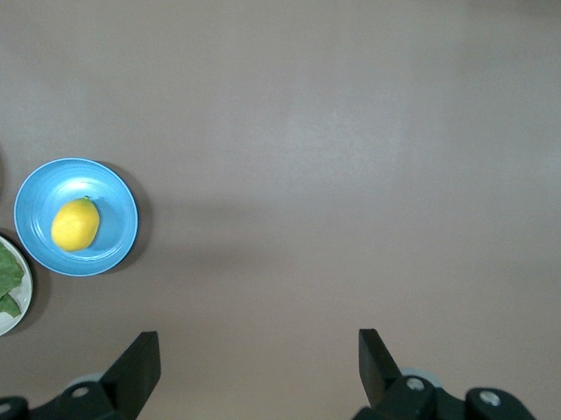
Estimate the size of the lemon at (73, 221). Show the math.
Actual size ≈ 7.6 cm
Edges: (67, 202), (82, 248)
Size in the image = √((82 − 67)² + (248 − 202)²) = 48 px
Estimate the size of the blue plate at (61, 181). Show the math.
Actual size ≈ 20.1 cm
Edges: (14, 217), (138, 217)
Size in the image = 138 − 14 = 124 px
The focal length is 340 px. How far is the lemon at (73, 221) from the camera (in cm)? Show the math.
Depth = focal length × actual size ÷ size in the image = 340 × 7.6 ÷ 48 = 53.8 cm
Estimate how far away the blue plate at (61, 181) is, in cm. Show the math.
Depth = focal length × actual size ÷ size in the image = 340 × 20.1 ÷ 124 = 55.1 cm
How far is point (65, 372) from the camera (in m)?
0.614
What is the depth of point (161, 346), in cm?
61.5
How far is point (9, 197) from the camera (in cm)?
57.9
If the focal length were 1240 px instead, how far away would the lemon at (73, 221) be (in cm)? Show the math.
Depth = focal length × actual size ÷ size in the image = 1240 × 7.6 ÷ 48 = 196.3 cm
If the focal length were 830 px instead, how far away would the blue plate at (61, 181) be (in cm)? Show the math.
Depth = focal length × actual size ÷ size in the image = 830 × 20.1 ÷ 124 = 134.5 cm
